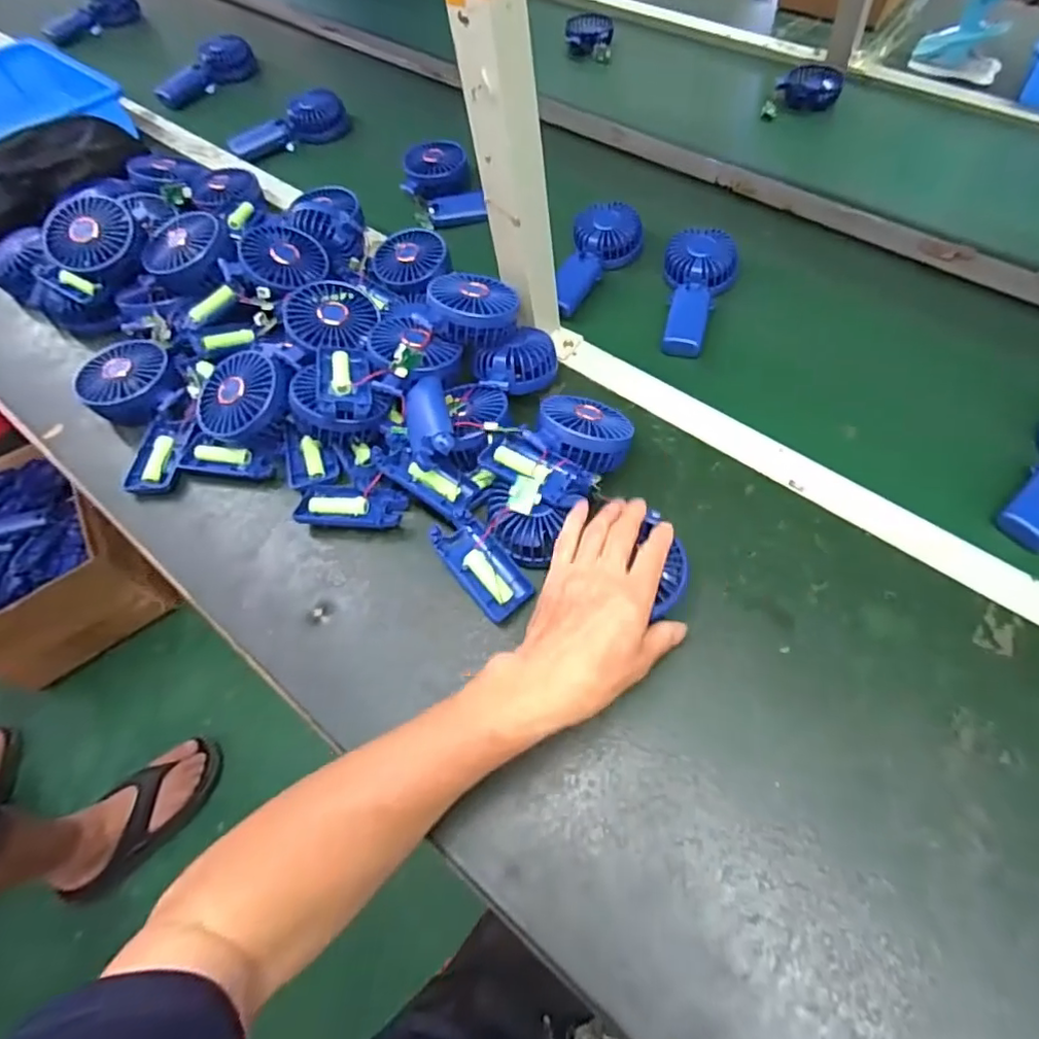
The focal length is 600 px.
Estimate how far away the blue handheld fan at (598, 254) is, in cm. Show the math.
Edges: (556, 292), (640, 217)
Real size ≈ 13.8 cm
Size in the image = √((640 − 556)² + (292 − 217)²) = 113 px
Depth = focal length × real size ÷ size in the image = 600 × 13.8 ÷ 113 = 73.3 cm
